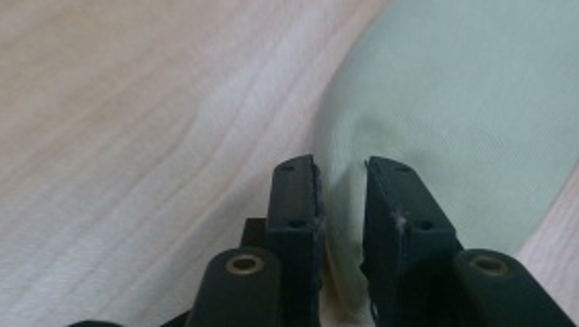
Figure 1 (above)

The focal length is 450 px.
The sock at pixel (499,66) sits one hundred thirty millimetres from the camera.
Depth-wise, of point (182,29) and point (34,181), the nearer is point (34,181).
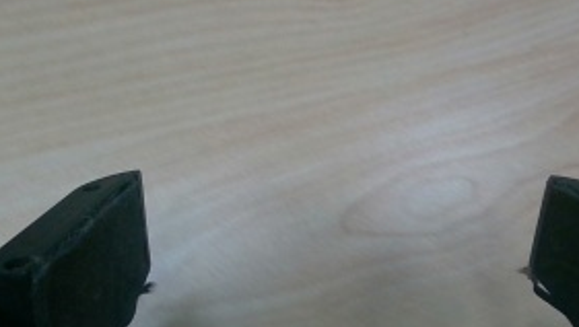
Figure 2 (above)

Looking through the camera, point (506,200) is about one hundred thirty-two millimetres away.
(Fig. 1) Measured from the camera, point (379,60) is one hundred twenty-six millimetres away.
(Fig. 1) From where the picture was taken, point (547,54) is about one hundred thirty-four millimetres away.
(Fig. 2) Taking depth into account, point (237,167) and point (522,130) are ninety-six millimetres apart.
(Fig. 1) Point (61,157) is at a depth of one hundred twenty-four millimetres.
